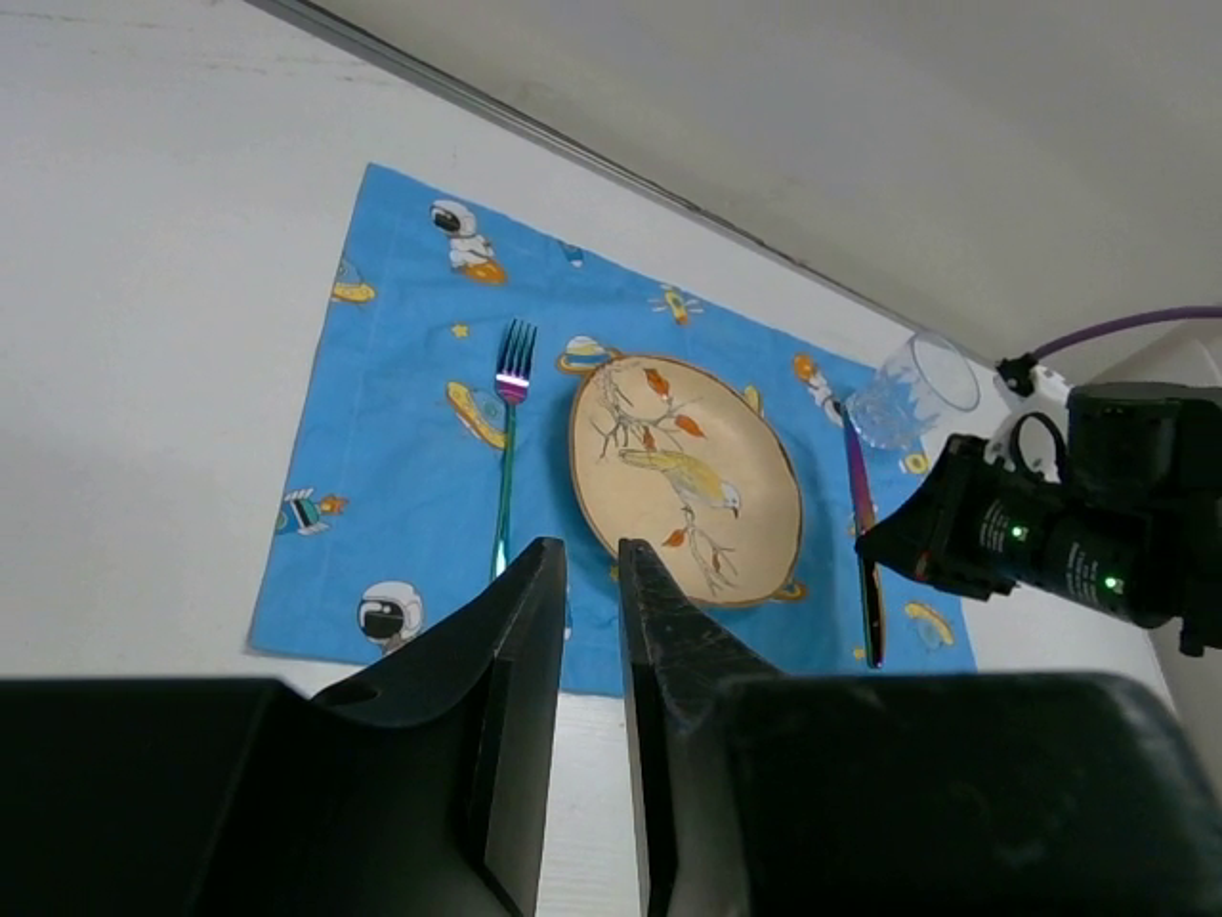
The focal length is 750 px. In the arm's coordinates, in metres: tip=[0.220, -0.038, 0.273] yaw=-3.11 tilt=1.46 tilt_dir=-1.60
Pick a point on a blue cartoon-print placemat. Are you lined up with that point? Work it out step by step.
Blue cartoon-print placemat: at (384, 514)
Where the gripper would land if lowered vertically: (334, 768)
Offset right in the picture ~ 0.002 m
Offset up in the picture ~ 0.135 m
Picture right, in the arm's axes = (cos(yaw), sin(yaw)) = (cos(-3.11), sin(-3.11)) = (-1.000, -0.032)
Picture up, in the arm's axes = (-sin(yaw), cos(yaw)) = (0.032, -1.000)
Move = offset right * picture right + offset up * picture up = 0.002 * (-1.000, -0.032) + 0.135 * (0.032, -1.000) = (0.002, -0.135) m
Goal = tip + move = (0.220, -0.038) + (0.002, -0.135) = (0.222, -0.173) m
Distance to move = sqrt(0.002**2 + (-0.135)**2) = 0.135 m
Lined up (within 0.02 m)? 0.135 >= 0.02, so no
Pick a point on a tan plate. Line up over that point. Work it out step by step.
Tan plate: at (680, 469)
Where the gripper would land if lowered vertically: (334, 768)
Offset right in the picture ~ 0.201 m
Offset up in the picture ~ 0.223 m
Picture right, in the arm's axes = (cos(yaw), sin(yaw)) = (cos(-3.11), sin(-3.11)) = (-1.000, -0.032)
Picture up, in the arm's axes = (-sin(yaw), cos(yaw)) = (0.032, -1.000)
Move = offset right * picture right + offset up * picture up = 0.201 * (-1.000, -0.032) + 0.223 * (0.032, -1.000) = (-0.194, -0.229) m
Goal = tip + move = (0.220, -0.038) + (-0.194, -0.229) = (0.026, -0.267) m
Distance to move = sqrt((-0.194)**2 + (-0.229)**2) = 0.300 m
Already lined up (within 0.02 m)? 0.300 >= 0.02, so no
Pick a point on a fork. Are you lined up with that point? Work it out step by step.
Fork: at (520, 339)
Where the gripper would land if lowered vertically: (334, 768)
Offset right in the picture ~ 0.071 m
Offset up in the picture ~ 0.291 m
Picture right, in the arm's axes = (cos(yaw), sin(yaw)) = (cos(-3.11), sin(-3.11)) = (-1.000, -0.032)
Picture up, in the arm's axes = (-sin(yaw), cos(yaw)) = (0.032, -1.000)
Move = offset right * picture right + offset up * picture up = 0.071 * (-1.000, -0.032) + 0.291 * (0.032, -1.000) = (-0.062, -0.293) m
Goal = tip + move = (0.220, -0.038) + (-0.062, -0.293) = (0.158, -0.331) m
Distance to move = sqrt((-0.062)**2 + (-0.293)**2) = 0.299 m
Lined up (within 0.02 m)? 0.299 >= 0.02, so no
